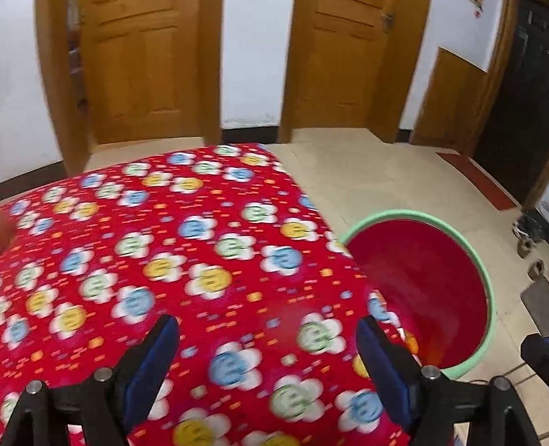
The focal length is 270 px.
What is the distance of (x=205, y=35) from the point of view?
1.11 m

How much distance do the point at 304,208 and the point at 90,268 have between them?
0.822 ft

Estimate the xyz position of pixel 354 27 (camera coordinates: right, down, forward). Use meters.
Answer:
(0.543, -1.337, 1.432)

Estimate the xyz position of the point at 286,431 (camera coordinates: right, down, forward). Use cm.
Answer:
(0.9, 14.2, 14.6)

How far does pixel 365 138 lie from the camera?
1.91m

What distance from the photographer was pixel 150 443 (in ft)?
0.41

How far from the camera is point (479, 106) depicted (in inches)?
69.81

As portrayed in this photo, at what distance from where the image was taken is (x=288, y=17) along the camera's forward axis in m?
1.12

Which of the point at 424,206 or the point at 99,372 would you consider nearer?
the point at 99,372

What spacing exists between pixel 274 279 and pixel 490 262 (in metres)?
1.40

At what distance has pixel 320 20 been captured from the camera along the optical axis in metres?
1.34

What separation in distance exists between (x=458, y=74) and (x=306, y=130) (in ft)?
4.58

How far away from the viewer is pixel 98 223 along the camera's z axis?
27.6cm

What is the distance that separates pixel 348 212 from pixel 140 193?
103.8 cm

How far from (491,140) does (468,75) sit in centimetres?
66.9

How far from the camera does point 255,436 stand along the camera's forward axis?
0.464 ft

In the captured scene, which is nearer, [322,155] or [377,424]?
[377,424]

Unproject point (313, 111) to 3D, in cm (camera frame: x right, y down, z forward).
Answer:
(28.2, -80.4, 181.7)

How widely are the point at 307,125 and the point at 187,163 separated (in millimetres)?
1661

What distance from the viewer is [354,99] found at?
1.86 m

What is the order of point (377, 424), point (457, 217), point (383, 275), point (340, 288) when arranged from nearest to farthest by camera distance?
point (377, 424) < point (340, 288) < point (383, 275) < point (457, 217)

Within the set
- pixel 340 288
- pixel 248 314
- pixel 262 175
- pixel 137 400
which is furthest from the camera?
pixel 262 175

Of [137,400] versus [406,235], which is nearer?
[137,400]
